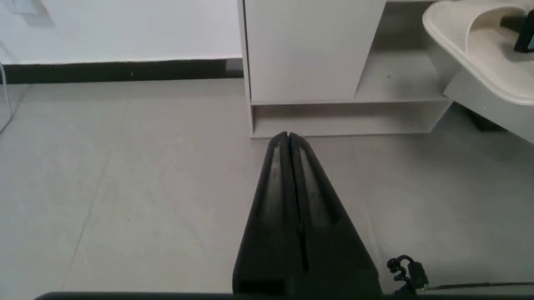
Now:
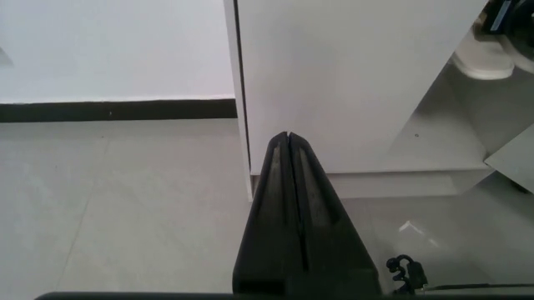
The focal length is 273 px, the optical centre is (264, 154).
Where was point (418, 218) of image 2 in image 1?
[393, 149]
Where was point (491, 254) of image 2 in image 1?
[453, 174]
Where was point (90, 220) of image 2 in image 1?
[119, 153]
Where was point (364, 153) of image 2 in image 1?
[342, 81]
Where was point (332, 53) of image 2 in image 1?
out of view
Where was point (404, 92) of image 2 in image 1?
[365, 18]
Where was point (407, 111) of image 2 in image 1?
[370, 36]
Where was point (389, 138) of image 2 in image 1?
[360, 65]
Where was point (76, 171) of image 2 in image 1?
[105, 118]
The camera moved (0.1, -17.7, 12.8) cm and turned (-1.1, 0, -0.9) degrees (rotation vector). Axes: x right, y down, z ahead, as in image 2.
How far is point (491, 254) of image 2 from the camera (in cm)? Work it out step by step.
In image 1: (453, 174)
Lens distortion: too large to triangulate
Depth ≈ 60.4 cm
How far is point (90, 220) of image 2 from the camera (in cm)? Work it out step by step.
In image 1: (119, 153)
Lens distortion: small
Corrected for the turn = (119, 153) rotated by (1.1, 0, 0.9) degrees = (119, 145)
Parallax in y = 145 − 220 = -75 px
Pixels from centre = 145 − 154 = -9 px
Depth = (focal length × move down − pixels from centre × move ahead) / parallax = (273 × (-17.7) − (-9) × 12.8) / (-75) = (-4832.1 − (-115.2)) / (-75) = -4716.9 / (-75) = 62.9 cm
